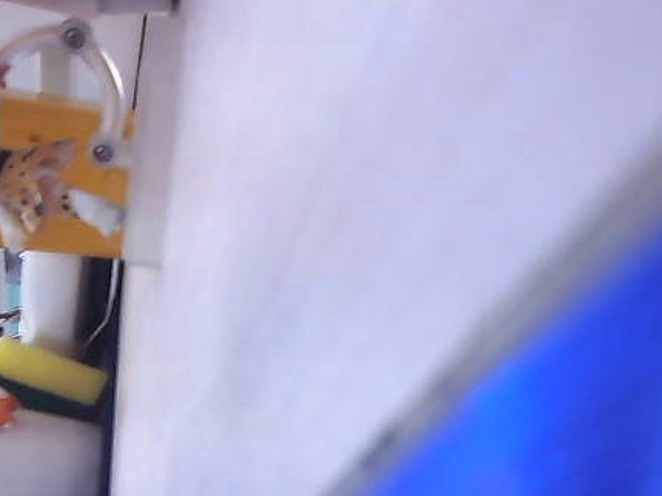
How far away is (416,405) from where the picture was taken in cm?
3.1

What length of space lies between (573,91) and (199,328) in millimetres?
81

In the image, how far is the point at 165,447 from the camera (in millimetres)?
126

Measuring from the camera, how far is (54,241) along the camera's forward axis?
401mm

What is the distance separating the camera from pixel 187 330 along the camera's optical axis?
4.35 inches

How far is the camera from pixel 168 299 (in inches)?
5.79

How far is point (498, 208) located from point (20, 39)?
176mm

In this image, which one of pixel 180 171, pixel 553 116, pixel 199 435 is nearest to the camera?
pixel 553 116

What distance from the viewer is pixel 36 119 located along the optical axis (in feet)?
1.248

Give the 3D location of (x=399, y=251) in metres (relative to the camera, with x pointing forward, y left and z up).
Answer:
(0.033, -0.003, 0.000)

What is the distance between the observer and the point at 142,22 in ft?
1.611

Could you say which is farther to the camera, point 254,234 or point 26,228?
point 26,228

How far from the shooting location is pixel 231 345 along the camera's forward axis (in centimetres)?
7.3

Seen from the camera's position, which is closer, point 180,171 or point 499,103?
point 499,103

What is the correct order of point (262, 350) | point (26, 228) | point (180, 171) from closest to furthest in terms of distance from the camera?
point (262, 350)
point (180, 171)
point (26, 228)

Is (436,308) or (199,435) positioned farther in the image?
(199,435)

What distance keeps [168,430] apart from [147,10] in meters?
0.118

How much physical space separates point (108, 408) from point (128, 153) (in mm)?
250

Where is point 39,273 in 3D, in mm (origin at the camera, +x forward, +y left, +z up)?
(455, 187, -16)

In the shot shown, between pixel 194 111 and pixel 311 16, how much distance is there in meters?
0.081

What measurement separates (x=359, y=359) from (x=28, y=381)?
1.375 feet

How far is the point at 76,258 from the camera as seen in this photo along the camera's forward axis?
1.516ft

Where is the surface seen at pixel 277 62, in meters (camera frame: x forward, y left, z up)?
(0.063, 0.005, 0.017)
